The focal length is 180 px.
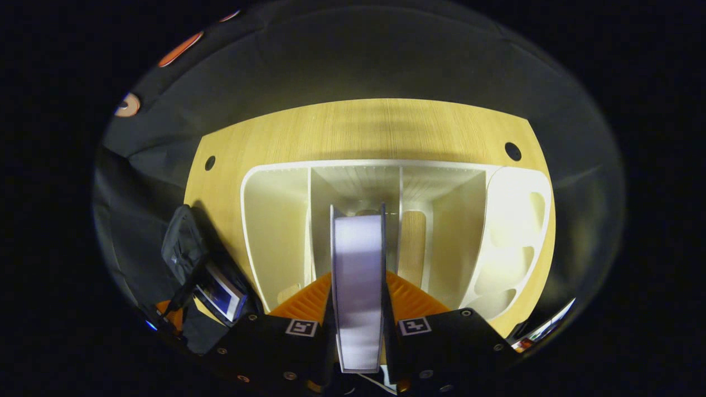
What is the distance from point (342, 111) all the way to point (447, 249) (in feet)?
1.240

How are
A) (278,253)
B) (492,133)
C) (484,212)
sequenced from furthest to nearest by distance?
(492,133), (278,253), (484,212)

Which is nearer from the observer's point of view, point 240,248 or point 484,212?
point 484,212

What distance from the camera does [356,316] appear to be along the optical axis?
106 mm

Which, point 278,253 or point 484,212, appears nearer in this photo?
point 484,212

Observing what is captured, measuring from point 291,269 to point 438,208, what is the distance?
0.268 m

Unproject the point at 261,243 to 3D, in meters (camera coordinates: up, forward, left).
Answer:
(-0.064, 0.198, 0.116)

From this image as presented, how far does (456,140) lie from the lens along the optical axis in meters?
0.310

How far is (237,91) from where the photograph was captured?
249mm

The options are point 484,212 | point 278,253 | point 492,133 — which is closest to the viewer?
point 484,212

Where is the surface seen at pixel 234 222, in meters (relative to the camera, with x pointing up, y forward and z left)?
(-0.065, 0.364, 0.290)

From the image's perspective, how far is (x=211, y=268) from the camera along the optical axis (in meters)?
0.300

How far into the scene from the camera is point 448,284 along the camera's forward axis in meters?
0.186

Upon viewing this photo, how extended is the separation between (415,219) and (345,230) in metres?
0.202

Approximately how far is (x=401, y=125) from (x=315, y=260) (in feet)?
1.078

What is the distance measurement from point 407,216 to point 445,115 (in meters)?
0.273

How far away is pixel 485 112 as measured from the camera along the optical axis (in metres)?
0.305

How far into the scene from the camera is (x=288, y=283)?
0.250 metres

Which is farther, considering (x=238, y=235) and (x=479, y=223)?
(x=238, y=235)

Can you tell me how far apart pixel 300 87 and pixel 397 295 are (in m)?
0.398

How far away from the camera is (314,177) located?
0.166 meters

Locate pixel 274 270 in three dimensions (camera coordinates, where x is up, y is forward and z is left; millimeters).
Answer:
(-116, 219, 113)

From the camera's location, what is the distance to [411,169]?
14.9 cm
